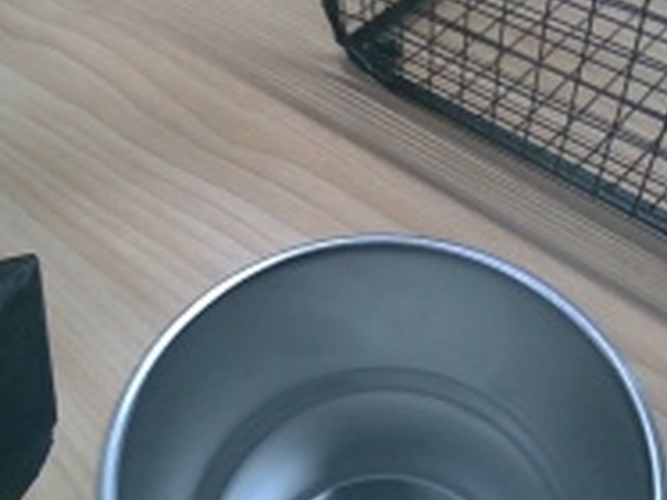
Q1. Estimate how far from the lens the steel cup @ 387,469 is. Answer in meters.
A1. 0.176 m.

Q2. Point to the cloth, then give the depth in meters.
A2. I'd need a view that shows the cloth, and this one doesn't.

